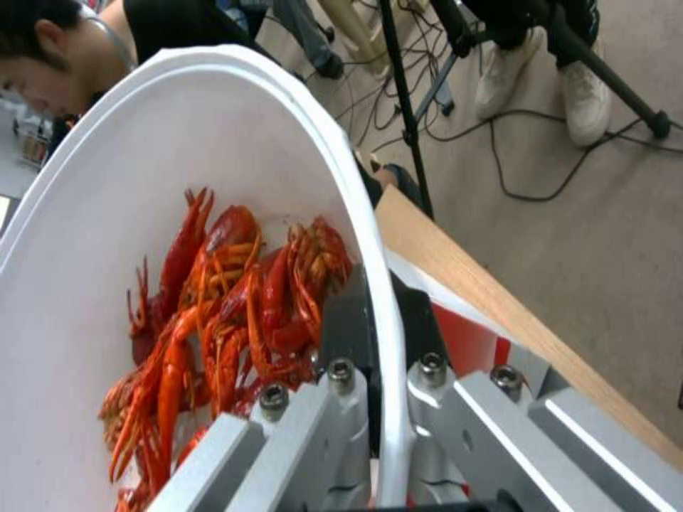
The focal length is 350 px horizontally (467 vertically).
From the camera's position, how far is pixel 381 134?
69.80 inches

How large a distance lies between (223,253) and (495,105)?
1366 mm

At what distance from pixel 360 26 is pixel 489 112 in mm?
776

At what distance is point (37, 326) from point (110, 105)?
0.375 feet

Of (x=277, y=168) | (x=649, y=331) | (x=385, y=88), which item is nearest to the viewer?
(x=277, y=168)

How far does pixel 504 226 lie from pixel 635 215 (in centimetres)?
36.2

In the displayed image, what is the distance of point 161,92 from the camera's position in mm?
186

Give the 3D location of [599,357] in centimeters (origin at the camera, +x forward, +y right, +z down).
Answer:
(96.9, 73.1, 21.1)

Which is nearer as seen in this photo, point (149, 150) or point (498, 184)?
point (149, 150)

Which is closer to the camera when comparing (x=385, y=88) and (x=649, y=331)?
(x=649, y=331)

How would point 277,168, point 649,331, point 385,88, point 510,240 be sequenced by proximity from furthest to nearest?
point 385,88
point 510,240
point 649,331
point 277,168

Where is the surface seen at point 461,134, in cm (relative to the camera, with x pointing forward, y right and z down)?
(143.1, 50.2, -38.3)

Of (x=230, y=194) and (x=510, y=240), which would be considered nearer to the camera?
(x=230, y=194)

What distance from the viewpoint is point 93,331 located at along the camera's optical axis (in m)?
0.230

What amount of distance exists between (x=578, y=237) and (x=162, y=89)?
1211 millimetres

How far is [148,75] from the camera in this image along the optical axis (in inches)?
7.20

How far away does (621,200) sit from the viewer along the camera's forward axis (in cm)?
100.7

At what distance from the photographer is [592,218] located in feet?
3.442

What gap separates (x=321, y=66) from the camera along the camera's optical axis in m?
2.087

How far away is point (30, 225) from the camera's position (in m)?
0.208

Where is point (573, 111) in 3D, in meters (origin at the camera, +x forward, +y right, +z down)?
(1.100, 0.748, -0.352)

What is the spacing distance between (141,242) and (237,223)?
0.242ft

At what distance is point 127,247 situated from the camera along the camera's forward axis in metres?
0.232
